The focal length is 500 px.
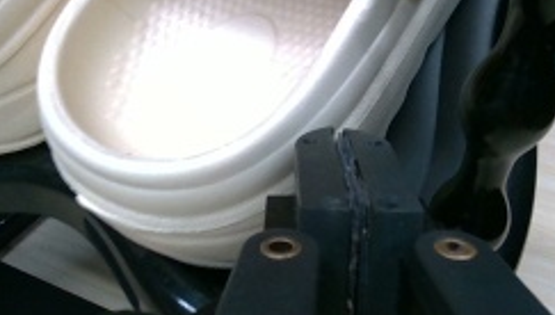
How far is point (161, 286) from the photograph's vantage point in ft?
0.41

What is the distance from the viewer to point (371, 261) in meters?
0.08

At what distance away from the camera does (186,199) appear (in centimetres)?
12.2

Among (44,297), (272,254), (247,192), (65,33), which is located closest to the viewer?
(272,254)

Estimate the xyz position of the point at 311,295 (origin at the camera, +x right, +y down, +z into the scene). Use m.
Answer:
(0.004, 0.017, 0.062)

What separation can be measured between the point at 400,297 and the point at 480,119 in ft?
0.11

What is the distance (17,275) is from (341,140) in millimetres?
216

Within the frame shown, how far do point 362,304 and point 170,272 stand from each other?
60mm

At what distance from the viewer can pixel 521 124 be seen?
8.3 centimetres

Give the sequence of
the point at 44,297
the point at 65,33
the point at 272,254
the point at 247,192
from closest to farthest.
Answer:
the point at 272,254 < the point at 247,192 < the point at 65,33 < the point at 44,297

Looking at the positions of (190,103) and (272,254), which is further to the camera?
(190,103)

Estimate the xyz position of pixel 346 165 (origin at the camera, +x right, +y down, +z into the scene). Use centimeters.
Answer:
(1.3, 0.1, 9.1)

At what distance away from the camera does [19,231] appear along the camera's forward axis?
0.29m

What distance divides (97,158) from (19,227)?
0.20 m

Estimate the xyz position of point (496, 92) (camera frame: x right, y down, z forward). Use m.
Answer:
(0.037, -0.011, 0.082)

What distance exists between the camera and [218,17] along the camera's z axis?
155 mm

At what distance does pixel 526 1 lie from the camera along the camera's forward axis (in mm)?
73

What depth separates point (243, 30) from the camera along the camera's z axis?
0.15m

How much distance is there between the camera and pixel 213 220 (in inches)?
4.20

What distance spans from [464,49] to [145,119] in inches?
4.46

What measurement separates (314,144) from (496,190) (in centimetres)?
3.7

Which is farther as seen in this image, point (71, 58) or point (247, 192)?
point (71, 58)

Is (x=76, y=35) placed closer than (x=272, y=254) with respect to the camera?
No
